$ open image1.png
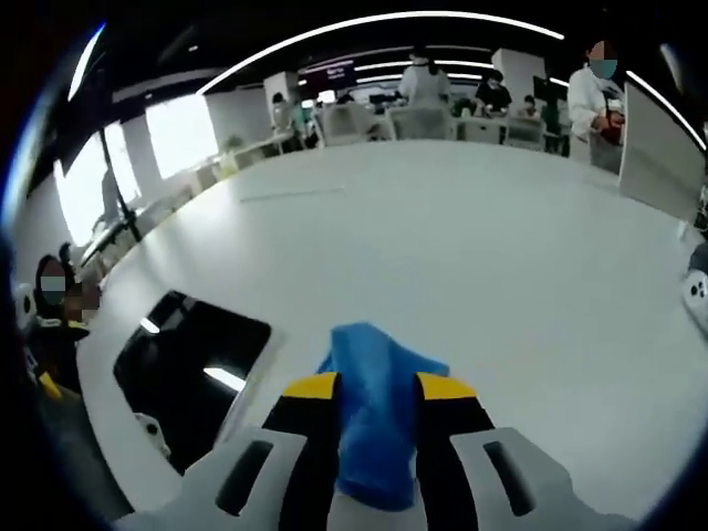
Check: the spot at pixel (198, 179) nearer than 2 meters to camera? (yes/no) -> no
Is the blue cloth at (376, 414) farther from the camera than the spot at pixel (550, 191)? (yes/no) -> no
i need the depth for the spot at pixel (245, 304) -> 0.214 meters
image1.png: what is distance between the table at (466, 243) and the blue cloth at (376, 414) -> 0.210 meters
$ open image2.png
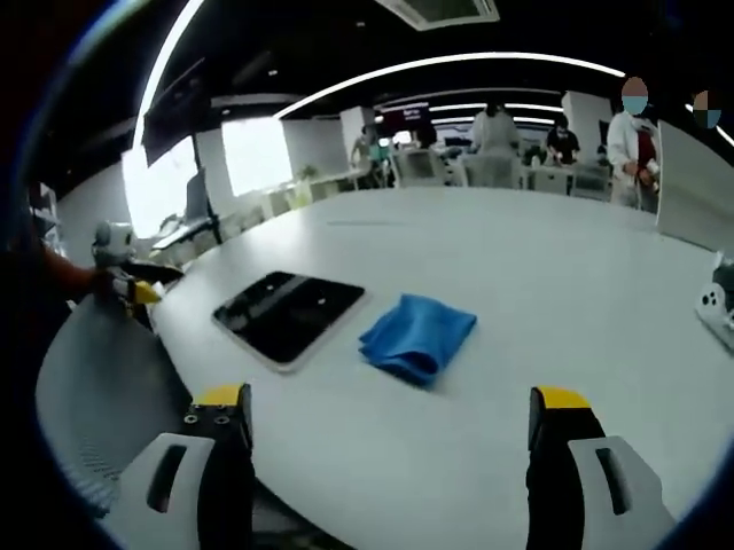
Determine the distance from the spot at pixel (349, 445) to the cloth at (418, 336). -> 0.106 meters
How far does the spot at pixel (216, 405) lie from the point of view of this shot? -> 0.075 meters
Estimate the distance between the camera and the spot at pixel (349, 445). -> 0.147 meters
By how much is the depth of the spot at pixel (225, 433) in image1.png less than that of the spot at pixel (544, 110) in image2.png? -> 3.782 meters
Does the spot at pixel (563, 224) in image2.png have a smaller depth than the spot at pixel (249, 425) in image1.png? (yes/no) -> no
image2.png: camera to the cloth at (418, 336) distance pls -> 0.199 meters
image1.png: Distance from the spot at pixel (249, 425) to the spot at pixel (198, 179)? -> 4.811 meters
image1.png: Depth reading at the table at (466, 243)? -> 0.246 meters
